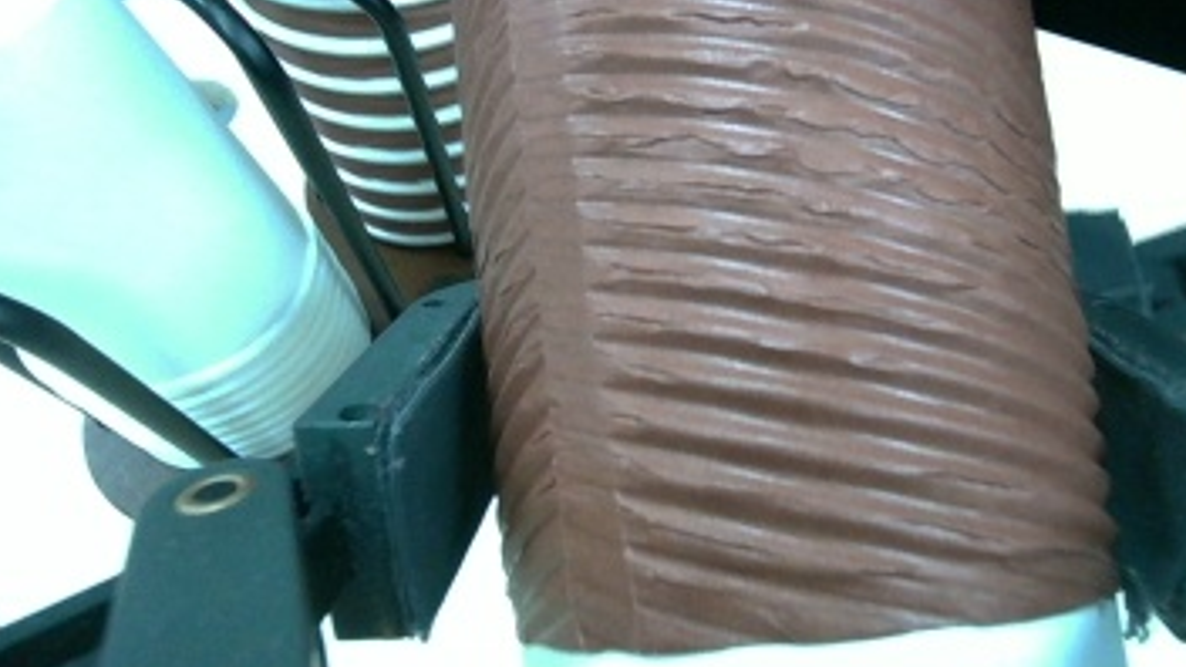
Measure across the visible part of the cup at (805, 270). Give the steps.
True size ≈ 5.9 cm
Edge pixels: (482, 301), (1066, 246)
Size in the image = √((1066 - 482)² + (301 - 246)²) = 587 px
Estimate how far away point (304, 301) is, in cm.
20.1
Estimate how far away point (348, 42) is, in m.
0.198
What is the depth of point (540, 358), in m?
0.066
